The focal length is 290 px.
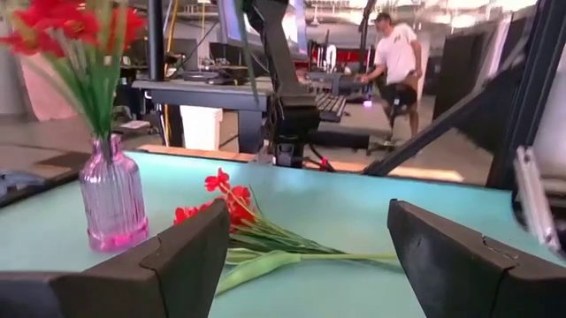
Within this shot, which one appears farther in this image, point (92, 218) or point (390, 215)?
point (92, 218)

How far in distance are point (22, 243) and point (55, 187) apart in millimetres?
162

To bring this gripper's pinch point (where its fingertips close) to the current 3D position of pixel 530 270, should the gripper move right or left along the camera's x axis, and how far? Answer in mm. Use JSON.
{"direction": "right", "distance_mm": 39}

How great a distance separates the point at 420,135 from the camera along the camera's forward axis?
0.464 metres

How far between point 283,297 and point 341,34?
4.042m

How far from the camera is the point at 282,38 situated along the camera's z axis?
1.772ft

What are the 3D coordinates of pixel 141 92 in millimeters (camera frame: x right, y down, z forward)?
(-464, -223, 914)

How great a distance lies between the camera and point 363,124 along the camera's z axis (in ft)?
2.630

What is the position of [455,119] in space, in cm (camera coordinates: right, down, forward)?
(26.3, -6.5, 43.9)

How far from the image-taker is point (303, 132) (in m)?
0.504

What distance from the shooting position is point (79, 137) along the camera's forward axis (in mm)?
3665

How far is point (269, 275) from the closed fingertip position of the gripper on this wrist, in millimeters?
212

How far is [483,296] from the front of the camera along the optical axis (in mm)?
62

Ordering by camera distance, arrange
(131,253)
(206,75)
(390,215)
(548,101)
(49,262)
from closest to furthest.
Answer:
(131,253)
(390,215)
(49,262)
(548,101)
(206,75)

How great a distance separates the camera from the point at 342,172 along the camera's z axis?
0.496 metres

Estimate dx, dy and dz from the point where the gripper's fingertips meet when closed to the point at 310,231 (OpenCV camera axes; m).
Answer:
(0.023, 0.072, 0.264)

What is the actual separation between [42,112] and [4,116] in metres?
0.454

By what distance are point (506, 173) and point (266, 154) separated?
439mm

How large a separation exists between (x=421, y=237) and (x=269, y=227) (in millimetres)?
273

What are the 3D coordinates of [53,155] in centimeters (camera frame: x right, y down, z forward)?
(-247.1, -7.1, 301.6)

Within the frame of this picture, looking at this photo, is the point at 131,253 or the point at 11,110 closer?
the point at 131,253

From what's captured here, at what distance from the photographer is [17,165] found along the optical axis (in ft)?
8.899

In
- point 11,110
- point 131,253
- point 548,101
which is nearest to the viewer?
point 131,253

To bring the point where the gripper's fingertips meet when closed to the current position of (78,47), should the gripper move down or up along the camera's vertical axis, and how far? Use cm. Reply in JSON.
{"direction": "up", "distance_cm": 11.4}

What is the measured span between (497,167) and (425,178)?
110mm

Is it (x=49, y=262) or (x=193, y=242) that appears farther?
(x=49, y=262)

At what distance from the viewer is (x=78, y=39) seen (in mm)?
230
